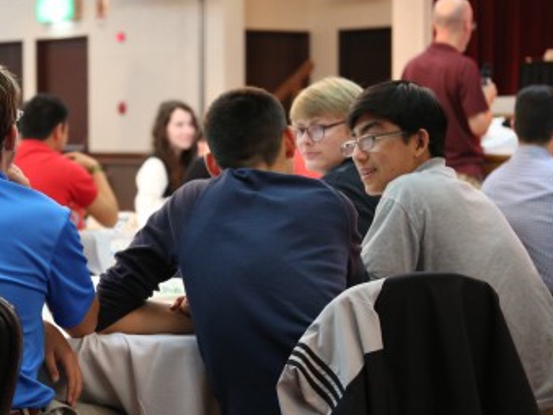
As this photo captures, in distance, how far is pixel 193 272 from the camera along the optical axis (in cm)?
293

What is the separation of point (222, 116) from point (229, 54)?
1068 cm

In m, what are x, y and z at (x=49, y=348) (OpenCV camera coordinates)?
(-0.46, 0.29, 2.89)

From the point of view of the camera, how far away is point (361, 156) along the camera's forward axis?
3.44 meters

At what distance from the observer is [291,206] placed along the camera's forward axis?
9.57ft

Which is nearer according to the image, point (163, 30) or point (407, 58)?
point (407, 58)

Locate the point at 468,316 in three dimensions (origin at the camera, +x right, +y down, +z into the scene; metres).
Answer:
(0.34, 0.19, 2.58)

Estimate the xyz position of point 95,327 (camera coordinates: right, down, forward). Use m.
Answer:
(-0.37, 0.25, 2.94)

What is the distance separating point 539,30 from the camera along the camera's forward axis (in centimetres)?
1297

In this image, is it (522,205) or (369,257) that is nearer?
(369,257)

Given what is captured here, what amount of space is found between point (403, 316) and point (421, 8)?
964 centimetres

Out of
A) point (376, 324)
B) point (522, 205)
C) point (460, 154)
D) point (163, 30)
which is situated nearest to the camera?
point (376, 324)

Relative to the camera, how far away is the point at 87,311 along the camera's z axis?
112 inches

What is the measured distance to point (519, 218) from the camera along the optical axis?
469cm

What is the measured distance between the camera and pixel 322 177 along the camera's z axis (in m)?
3.96

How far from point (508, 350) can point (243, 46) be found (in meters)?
11.4

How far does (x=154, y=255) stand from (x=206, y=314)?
8.7 inches

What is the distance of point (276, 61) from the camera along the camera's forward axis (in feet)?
47.3

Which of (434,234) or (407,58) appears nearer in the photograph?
(434,234)

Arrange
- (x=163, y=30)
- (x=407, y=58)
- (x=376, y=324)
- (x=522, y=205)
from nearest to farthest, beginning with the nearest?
(x=376, y=324)
(x=522, y=205)
(x=407, y=58)
(x=163, y=30)

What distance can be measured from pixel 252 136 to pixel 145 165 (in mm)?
4014

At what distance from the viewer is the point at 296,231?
9.52ft

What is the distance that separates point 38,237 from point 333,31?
11859 millimetres
